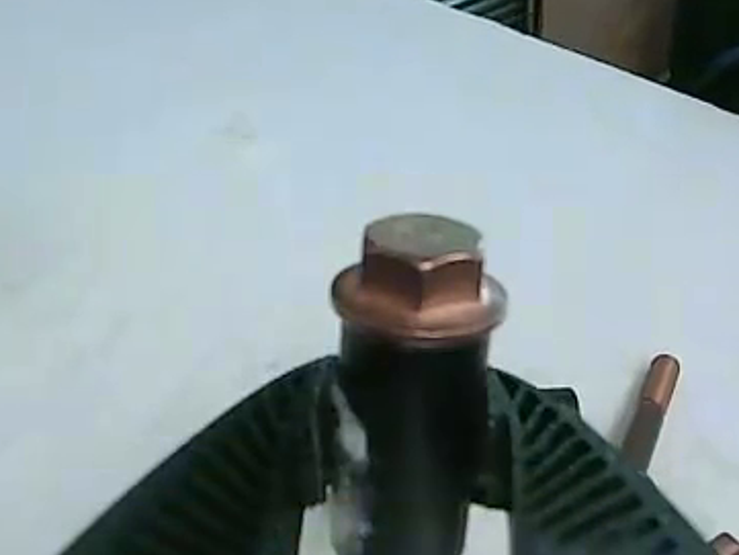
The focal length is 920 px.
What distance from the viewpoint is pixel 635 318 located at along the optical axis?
32.1 cm

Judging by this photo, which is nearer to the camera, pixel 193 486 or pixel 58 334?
pixel 193 486

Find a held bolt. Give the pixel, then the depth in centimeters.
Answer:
[418, 363], 10.3 centimeters

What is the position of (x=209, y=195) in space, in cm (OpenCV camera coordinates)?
(-6.4, -3.3, 37.8)

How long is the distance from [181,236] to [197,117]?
0.10 m

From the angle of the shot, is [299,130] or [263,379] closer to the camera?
[263,379]

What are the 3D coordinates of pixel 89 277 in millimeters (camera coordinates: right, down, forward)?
(-98, 0, 334)

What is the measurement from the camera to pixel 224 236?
35.5 centimetres

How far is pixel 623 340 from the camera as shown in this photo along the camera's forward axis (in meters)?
0.31

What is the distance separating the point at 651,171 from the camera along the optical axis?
1.320ft

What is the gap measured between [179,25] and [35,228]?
0.20 meters

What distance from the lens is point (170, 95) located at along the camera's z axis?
0.45 meters

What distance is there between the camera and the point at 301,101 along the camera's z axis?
447mm

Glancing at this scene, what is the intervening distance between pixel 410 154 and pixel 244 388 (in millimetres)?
157

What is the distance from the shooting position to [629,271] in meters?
0.34

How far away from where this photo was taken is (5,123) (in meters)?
0.42

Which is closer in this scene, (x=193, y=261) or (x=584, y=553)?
(x=584, y=553)

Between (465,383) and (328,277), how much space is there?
0.23 meters
